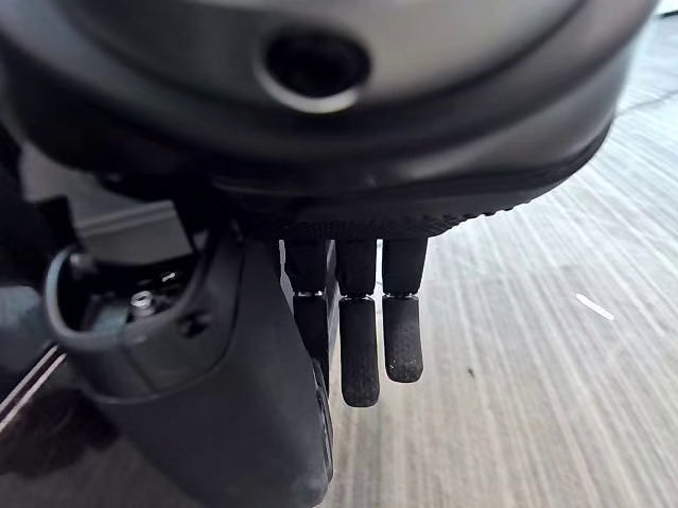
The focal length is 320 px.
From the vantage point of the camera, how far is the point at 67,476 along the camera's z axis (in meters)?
0.171

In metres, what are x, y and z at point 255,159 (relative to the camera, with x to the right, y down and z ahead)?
(-0.014, -0.016, 0.054)

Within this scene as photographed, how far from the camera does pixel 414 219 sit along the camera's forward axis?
7.6cm

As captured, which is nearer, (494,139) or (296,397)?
(494,139)

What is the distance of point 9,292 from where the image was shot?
0.163m

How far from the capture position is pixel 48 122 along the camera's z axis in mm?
47

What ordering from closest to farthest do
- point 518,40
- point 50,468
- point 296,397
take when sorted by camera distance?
point 518,40
point 296,397
point 50,468

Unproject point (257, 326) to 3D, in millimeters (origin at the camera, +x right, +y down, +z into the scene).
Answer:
(-17, 15, 67)

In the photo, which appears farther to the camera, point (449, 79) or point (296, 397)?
point (296, 397)

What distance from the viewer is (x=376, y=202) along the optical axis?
65mm

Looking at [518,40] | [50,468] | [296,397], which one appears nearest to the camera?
[518,40]

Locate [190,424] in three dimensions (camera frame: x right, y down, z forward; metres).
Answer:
(-0.027, 0.032, 0.058)

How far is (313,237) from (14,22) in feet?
0.190

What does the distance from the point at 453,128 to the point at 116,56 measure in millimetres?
52

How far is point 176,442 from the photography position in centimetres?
5.9

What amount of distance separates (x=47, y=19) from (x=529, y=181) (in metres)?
0.078

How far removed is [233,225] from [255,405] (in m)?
0.037

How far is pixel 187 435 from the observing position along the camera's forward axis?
0.059 metres

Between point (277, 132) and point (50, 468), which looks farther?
point (50, 468)

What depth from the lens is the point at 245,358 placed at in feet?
0.203

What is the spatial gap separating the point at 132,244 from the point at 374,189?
0.043m

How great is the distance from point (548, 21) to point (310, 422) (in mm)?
91

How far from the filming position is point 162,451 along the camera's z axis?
0.193 feet
